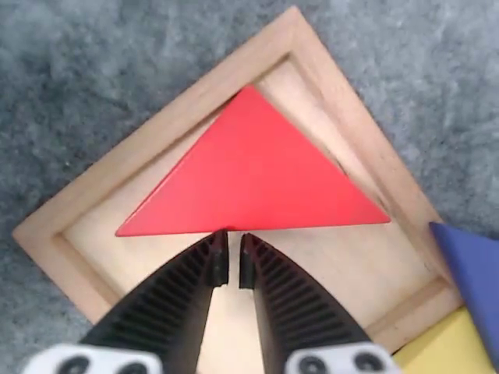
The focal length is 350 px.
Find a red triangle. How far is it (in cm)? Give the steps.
Position in the image: (249, 175)
Edges: (245, 87), (252, 230)
Apparent span = sqrt((252 - 245)^2 + (230 - 87)^2) = 143 px
Physical span ≈ 5.0 cm
Depth = focal length * physical span / apparent span = 350 * 5.0 / 143 = 12.2 cm
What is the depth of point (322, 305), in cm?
9.0
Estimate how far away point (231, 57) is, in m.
0.117
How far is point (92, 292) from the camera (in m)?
0.128
